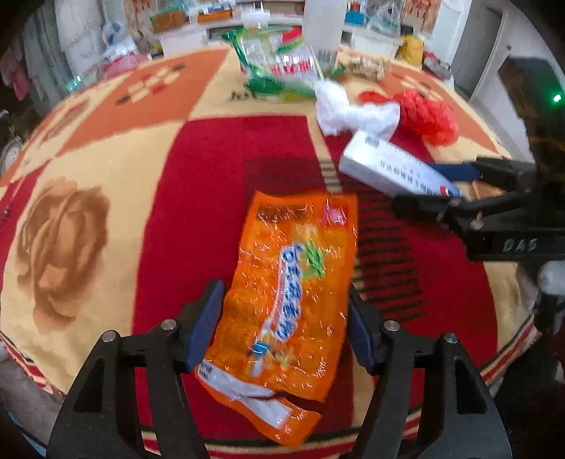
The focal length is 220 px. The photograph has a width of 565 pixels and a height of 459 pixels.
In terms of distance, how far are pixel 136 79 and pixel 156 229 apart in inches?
16.07

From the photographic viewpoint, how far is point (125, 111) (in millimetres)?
222

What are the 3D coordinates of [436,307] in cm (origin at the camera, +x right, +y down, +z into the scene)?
(10.7, 5.2, 11.3)

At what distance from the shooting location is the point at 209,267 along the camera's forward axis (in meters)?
0.124

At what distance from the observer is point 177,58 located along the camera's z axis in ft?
1.120

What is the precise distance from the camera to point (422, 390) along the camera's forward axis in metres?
0.087

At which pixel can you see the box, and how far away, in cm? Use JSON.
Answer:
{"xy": [388, 166], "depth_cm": 14.6}

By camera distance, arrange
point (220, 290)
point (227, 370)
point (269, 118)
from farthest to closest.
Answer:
point (269, 118)
point (220, 290)
point (227, 370)

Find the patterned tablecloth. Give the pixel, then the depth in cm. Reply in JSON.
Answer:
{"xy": [106, 170], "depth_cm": 16.3}

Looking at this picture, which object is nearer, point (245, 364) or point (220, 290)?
point (245, 364)

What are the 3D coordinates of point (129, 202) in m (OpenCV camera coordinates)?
(-0.121, -0.023, 0.144)

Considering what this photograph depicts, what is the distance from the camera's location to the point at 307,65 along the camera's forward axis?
208mm

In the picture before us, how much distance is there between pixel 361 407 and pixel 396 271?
0.089m

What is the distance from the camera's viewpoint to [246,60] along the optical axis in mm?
197

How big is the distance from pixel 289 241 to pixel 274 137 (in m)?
0.110

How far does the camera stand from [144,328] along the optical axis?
0.103 metres

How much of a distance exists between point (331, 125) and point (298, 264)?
0.450ft

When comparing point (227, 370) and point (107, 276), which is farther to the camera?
point (107, 276)

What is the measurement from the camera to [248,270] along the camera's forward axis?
0.115 meters

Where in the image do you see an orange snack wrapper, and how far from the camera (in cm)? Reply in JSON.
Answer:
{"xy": [293, 282], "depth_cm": 10.8}
